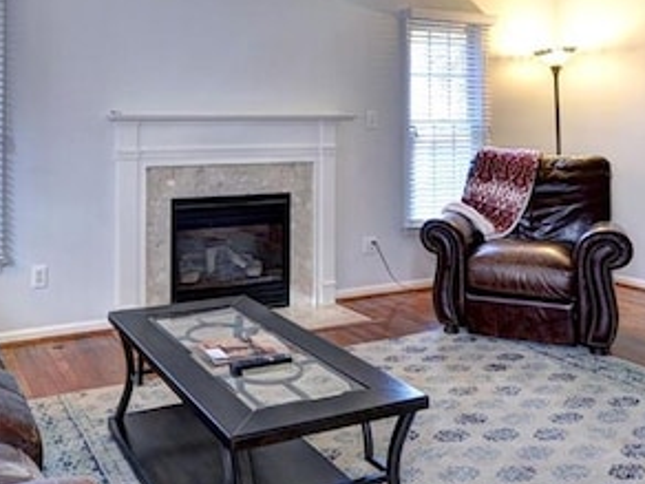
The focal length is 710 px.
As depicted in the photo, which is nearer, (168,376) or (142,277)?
(168,376)

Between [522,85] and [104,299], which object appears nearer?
[104,299]

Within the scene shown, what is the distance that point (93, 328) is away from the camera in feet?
13.8

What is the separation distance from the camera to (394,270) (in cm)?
536

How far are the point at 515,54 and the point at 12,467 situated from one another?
516cm

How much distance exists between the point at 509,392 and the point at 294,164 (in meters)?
2.08

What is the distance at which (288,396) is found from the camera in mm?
2053

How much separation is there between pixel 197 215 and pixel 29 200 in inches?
41.9

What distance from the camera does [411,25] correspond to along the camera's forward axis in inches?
202

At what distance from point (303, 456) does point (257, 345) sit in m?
0.40

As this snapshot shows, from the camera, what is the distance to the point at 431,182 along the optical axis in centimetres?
546

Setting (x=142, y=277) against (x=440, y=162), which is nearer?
(x=142, y=277)

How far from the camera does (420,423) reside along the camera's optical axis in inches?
121

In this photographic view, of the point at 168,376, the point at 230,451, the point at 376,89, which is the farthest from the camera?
the point at 376,89

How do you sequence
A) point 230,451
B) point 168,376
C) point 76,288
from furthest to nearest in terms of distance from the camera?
point 76,288, point 168,376, point 230,451

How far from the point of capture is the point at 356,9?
4.94 meters

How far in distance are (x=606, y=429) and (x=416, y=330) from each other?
1.47m

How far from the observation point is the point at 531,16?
5790mm

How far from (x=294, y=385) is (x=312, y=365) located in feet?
0.57

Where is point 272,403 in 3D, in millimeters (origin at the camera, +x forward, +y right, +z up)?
(1997, -145, -439)

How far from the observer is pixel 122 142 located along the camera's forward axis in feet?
13.6

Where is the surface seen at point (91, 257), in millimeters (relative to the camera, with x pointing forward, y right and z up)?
(4167, -1402, -91)

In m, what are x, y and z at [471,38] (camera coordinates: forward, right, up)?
(5.45, 1.13, 1.57)
